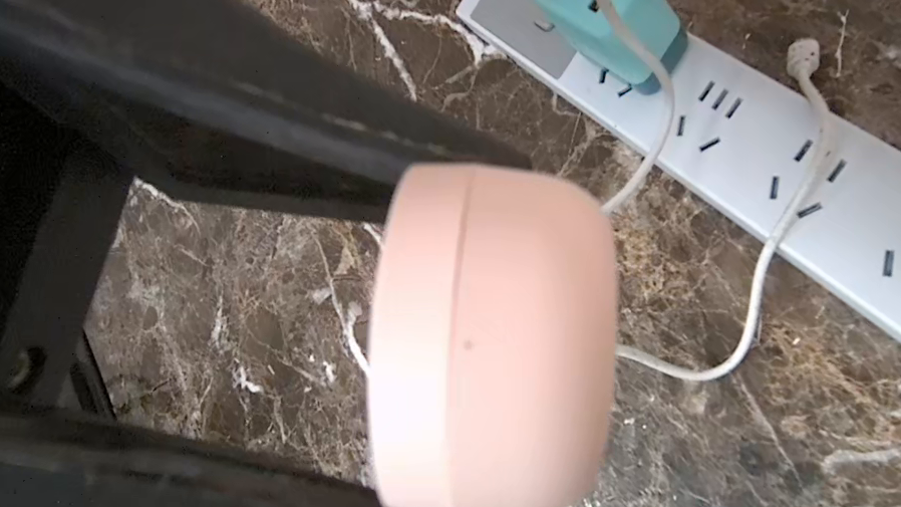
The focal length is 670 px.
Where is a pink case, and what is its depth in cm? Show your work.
Pixel: (496, 342)
Edges: (367, 335), (613, 356)
Size in the image = sqrt((613 - 367)^2 + (356 - 335)^2) = 247 px
Actual size: about 2.6 cm
Distance from the camera = focal length * actual size / size in the image = 670 * 2.6 / 247 = 7.1 cm
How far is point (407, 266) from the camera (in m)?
0.071
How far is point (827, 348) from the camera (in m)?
0.236
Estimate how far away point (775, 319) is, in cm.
24.7
